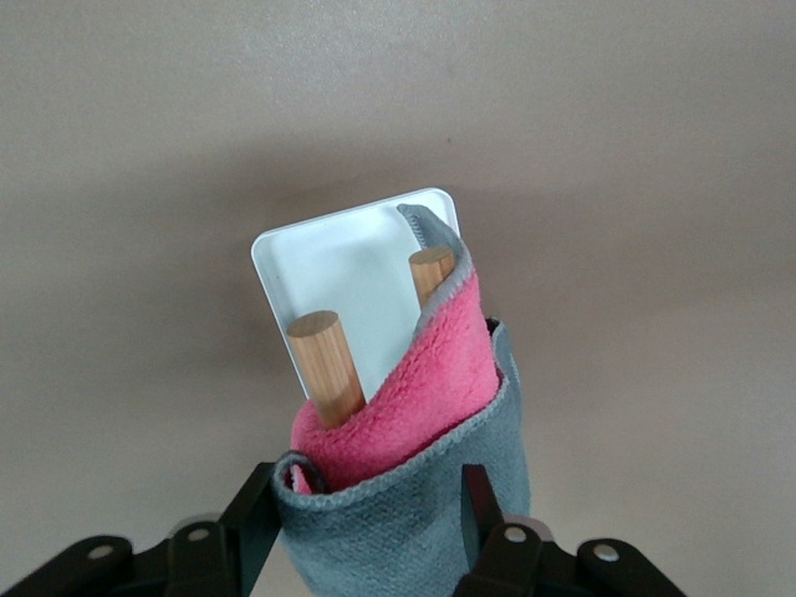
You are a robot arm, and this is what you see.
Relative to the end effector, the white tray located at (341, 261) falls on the left.
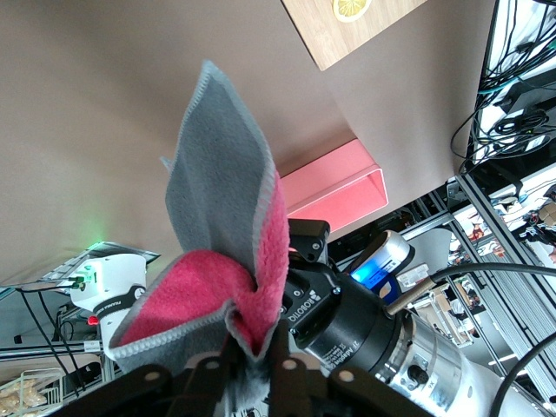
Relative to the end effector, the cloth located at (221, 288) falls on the left.
